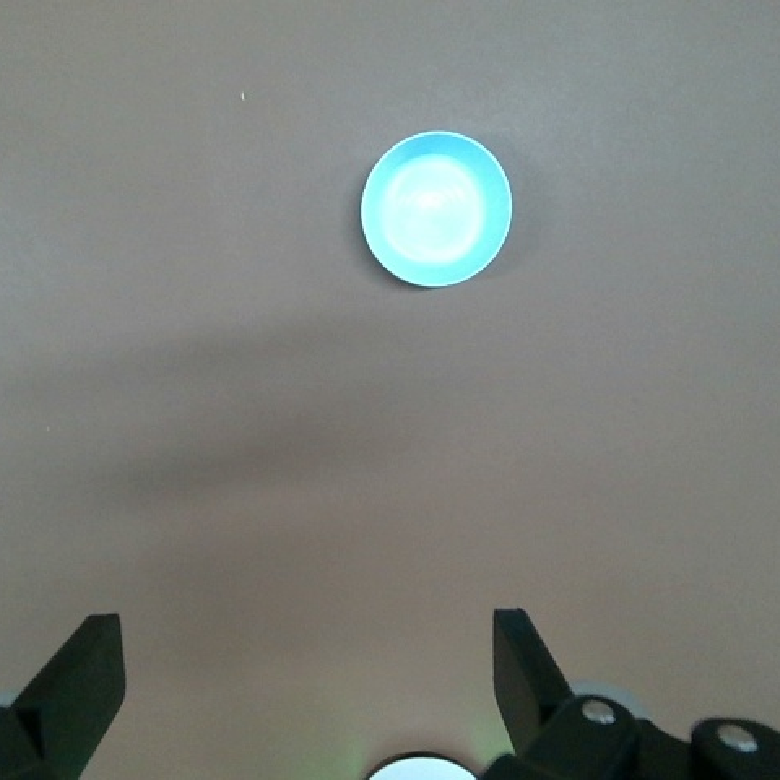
(1) How far is it, along the gripper's heading, from the fingertips to the light blue bowl at (437, 195) in centimeters? No need to be exact.
Solution: About 39 cm.
(2) If I want the fingers aimed exactly at the light blue bowl at (437, 195), how do I shift them without going forward in centimeters? No need to be exact.
Solution: Right by 9 cm, then up by 18 cm.
